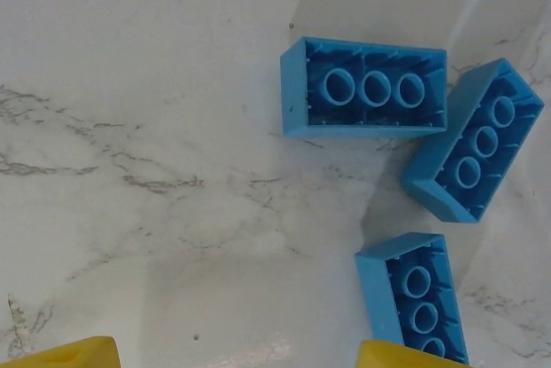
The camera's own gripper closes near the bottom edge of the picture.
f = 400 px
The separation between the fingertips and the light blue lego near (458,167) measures 13 cm.
